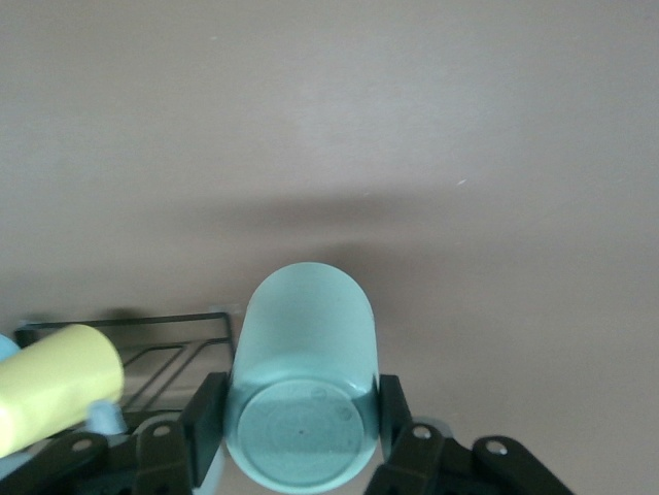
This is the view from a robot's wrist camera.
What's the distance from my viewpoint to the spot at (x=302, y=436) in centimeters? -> About 13.6 centimeters from the camera.
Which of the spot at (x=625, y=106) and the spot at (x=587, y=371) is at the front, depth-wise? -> That would be the spot at (x=625, y=106).
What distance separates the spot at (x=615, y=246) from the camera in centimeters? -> 37.0 centimeters or so.
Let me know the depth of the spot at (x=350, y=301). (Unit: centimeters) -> Maybe 18.1 centimeters.
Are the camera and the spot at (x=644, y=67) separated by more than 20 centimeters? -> Yes
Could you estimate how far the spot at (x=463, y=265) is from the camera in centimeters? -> That's 38.0 centimeters.
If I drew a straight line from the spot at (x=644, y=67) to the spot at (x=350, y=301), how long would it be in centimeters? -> Roughly 34.9 centimeters in a straight line.
